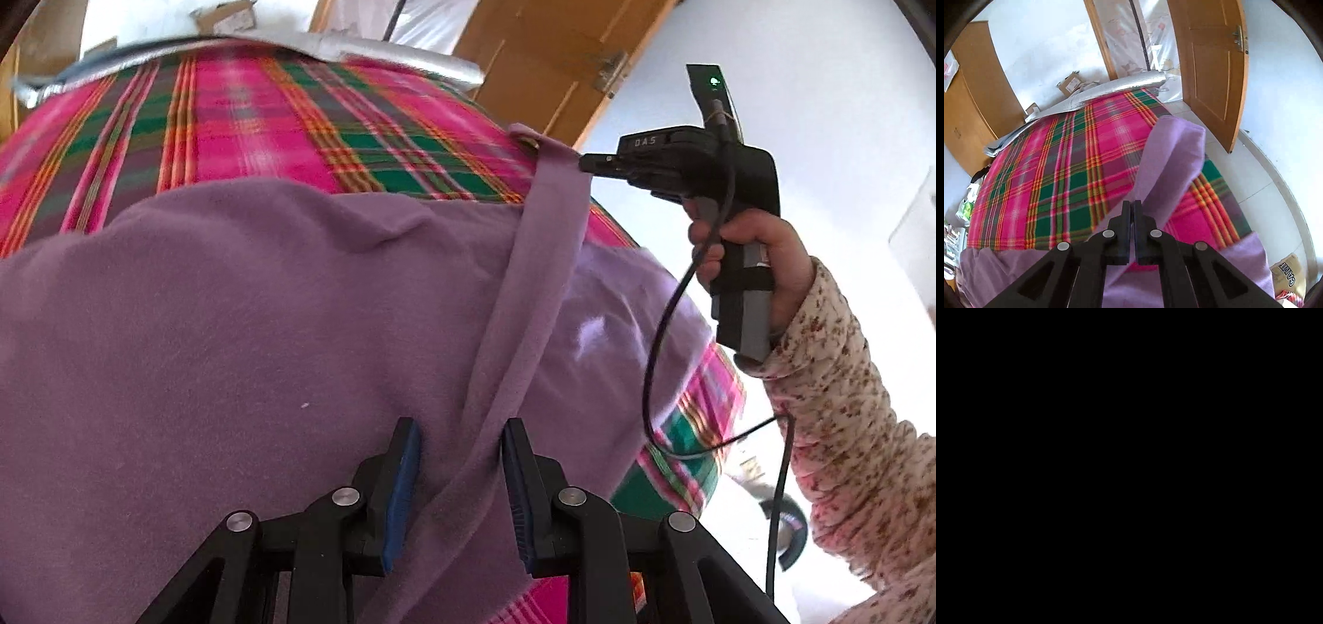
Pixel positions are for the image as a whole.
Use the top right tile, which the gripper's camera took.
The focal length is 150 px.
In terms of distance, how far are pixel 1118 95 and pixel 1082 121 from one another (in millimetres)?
167

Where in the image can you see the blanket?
[1050,177]

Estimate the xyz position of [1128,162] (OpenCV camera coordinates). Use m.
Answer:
(-0.006, -0.006, 0.239)

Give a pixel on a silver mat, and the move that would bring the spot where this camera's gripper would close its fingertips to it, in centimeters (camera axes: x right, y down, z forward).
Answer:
(1121, 87), offset (-3.6, -31.2, 32.7)

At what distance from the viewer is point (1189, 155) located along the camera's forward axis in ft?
0.690

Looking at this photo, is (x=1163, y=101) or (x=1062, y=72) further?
(x=1163, y=101)

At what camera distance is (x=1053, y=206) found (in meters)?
0.215

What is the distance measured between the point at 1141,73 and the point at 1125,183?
442mm

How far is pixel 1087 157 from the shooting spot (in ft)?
0.903

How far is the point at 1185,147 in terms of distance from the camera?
0.225m

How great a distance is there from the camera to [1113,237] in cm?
7.3

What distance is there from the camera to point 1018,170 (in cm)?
32.4

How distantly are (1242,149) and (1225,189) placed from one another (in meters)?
1.208

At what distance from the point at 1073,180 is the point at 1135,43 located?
5.401 feet

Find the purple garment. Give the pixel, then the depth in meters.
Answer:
(1171, 161), 0.211 meters

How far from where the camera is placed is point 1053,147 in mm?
339

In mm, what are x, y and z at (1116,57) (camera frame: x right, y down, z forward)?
(-169, -1173, 1244)

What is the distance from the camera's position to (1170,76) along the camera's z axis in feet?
5.011

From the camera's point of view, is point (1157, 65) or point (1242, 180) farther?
point (1157, 65)

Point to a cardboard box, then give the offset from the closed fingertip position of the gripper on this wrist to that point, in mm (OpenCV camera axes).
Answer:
(1069, 83), offset (-525, -735, 867)

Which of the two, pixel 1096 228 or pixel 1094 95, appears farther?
pixel 1094 95

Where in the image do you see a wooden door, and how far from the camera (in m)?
(1211,71), 0.856 m

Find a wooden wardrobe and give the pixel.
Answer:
[972,107]
